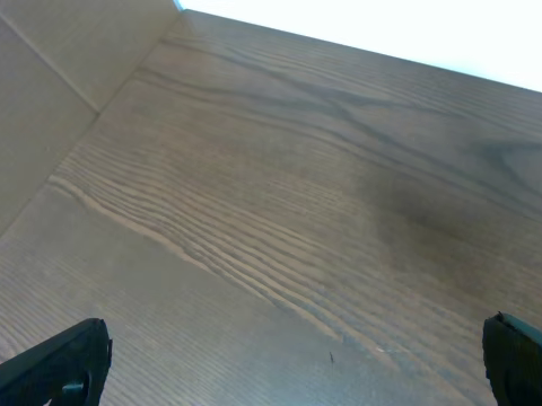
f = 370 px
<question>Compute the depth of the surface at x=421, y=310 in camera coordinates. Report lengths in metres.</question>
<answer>~0.339 m</answer>
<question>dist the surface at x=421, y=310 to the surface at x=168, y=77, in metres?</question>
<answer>~0.475 m</answer>
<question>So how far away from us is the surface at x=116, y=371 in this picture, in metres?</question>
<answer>~0.396 m</answer>
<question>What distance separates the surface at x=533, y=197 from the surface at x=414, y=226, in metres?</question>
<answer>~0.125 m</answer>
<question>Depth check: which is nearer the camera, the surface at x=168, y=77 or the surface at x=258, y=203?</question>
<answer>the surface at x=258, y=203</answer>
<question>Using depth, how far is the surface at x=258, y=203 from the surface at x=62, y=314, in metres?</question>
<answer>~0.256 m</answer>
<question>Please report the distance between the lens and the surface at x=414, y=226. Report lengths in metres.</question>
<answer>~0.374 m</answer>
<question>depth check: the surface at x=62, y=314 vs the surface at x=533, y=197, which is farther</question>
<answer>the surface at x=62, y=314</answer>
